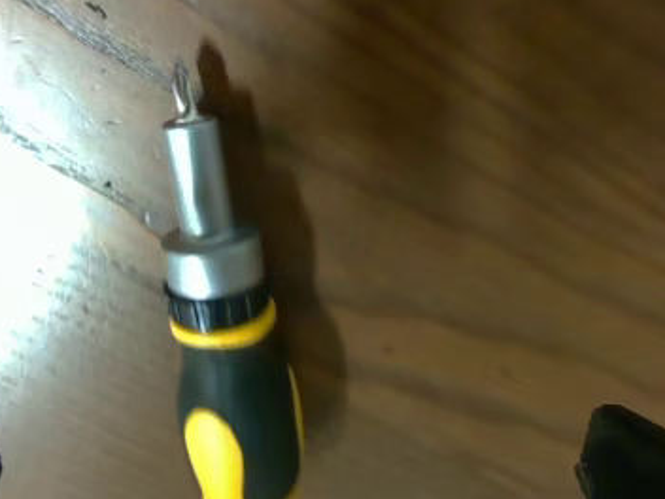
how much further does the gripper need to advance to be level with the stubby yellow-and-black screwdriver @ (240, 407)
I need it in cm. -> 3.9 centimetres
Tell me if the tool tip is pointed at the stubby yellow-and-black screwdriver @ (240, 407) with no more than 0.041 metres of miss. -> Yes
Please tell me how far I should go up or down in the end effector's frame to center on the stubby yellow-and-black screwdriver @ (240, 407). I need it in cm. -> 2.3 centimetres down
